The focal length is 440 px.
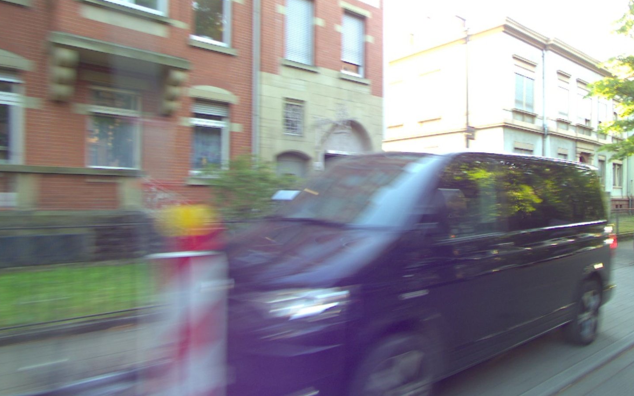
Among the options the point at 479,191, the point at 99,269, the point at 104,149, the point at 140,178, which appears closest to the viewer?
the point at 479,191

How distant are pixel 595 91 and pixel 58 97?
1849cm

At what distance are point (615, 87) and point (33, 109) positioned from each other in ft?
59.1

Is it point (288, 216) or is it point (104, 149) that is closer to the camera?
point (288, 216)

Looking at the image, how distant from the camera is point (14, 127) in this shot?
32.4 ft

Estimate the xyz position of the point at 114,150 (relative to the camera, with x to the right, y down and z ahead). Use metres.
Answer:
(-5.01, -1.15, 11.30)

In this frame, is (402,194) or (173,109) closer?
(402,194)

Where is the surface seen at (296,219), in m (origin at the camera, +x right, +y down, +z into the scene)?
(-0.15, 0.16, 3.38)

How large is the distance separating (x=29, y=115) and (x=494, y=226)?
10014 mm

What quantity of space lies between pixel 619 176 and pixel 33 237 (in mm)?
34599

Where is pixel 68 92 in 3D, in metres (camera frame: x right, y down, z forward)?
(-5.51, -2.27, 10.16)

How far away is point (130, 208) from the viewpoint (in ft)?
31.1

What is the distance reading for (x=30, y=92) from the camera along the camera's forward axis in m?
9.75

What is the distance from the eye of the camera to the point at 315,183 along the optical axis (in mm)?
3719

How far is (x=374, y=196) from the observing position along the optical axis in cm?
313

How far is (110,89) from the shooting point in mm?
10882

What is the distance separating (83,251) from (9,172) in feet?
6.09

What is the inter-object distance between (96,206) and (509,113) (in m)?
18.6

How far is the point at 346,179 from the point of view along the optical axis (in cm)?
348

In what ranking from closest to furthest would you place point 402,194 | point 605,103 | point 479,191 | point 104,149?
point 402,194 → point 479,191 → point 104,149 → point 605,103

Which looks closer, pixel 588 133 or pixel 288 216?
pixel 288 216

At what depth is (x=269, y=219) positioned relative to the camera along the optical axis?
11.7ft

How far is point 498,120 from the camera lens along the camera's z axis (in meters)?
20.8
